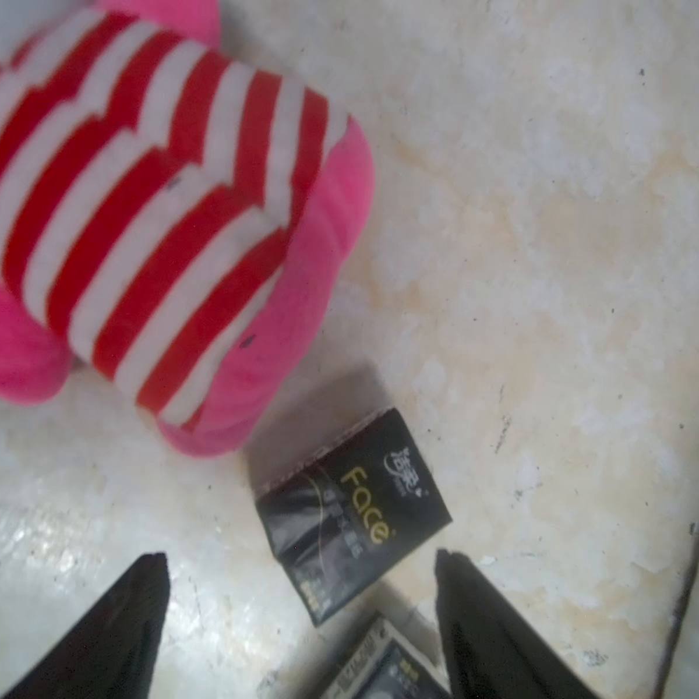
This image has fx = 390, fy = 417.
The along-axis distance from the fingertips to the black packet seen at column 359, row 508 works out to 0.04m.
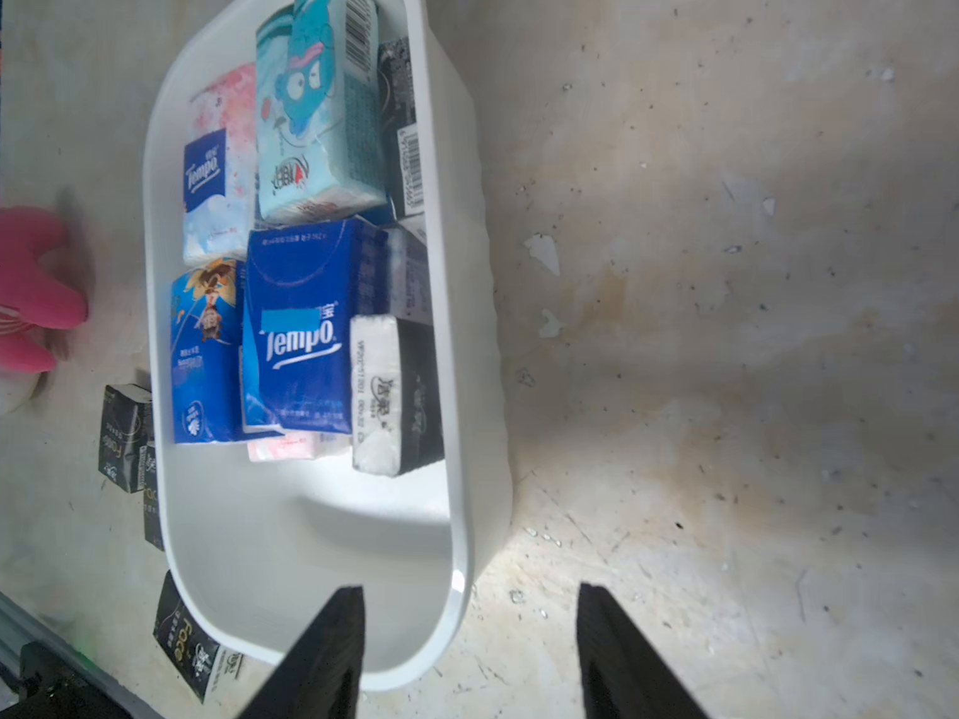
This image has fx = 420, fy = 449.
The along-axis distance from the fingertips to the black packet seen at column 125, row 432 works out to 0.18m.
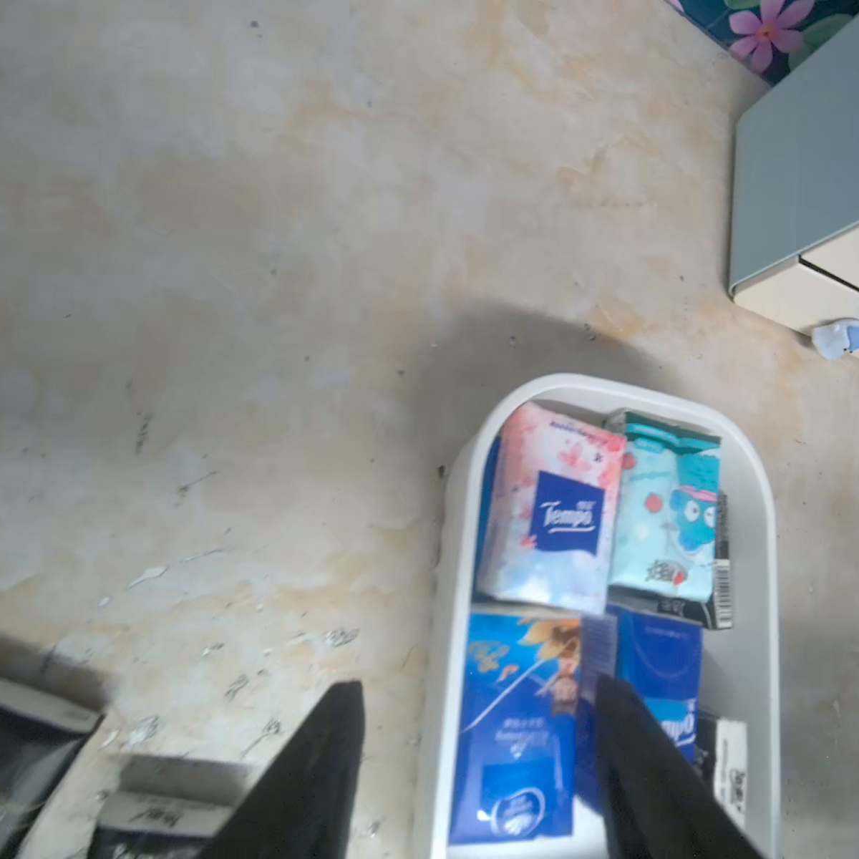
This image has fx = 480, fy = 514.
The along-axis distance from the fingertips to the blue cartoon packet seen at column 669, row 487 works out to 0.12m.
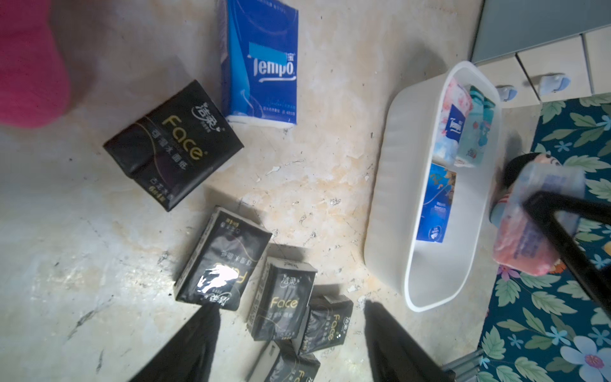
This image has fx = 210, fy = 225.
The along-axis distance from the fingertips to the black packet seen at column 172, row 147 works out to 0.06m.
